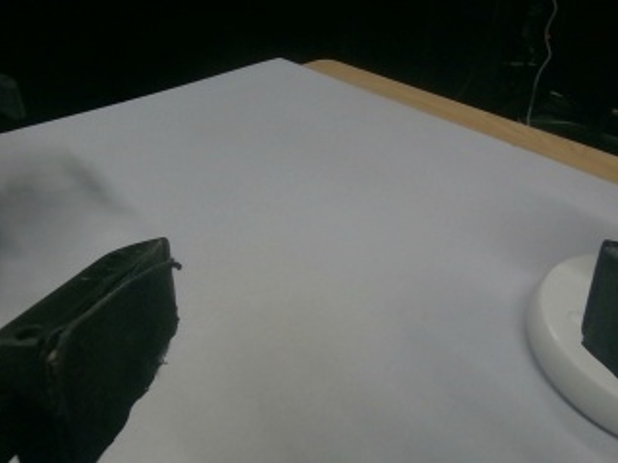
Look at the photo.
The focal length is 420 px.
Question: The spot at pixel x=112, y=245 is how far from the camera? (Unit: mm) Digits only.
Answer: 324

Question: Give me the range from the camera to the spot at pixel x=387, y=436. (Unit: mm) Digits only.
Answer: 203

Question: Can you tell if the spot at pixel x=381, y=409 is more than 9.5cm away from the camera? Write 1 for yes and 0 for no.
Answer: 1

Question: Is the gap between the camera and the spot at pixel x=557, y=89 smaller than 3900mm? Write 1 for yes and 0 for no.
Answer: 1

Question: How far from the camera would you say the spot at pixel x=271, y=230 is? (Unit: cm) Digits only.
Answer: 33.1

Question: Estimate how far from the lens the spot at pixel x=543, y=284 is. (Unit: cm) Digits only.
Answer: 23.6

